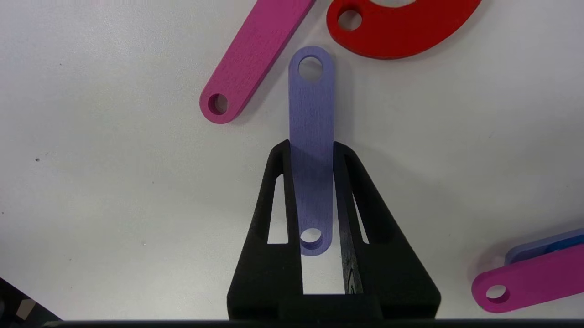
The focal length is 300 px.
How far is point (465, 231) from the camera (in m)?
0.13
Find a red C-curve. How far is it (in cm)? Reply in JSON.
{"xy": [402, 31], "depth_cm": 11.2}
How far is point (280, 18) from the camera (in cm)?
11.4
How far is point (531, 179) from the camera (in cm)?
12.5
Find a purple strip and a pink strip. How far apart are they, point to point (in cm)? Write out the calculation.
Purple strip: pixel (311, 105), depth: about 11.3 cm
Pink strip: pixel (253, 55), depth: about 11.9 cm
Offset in the image plane: about 3.1 cm
Depth offset = 11.9 - 11.3 = 0.6 cm
Straight-line distance = sqrt(offset in the image plane^2 + depth offset^2) = sqrt(3.1^2 + 0.6^2) = 3.2 cm
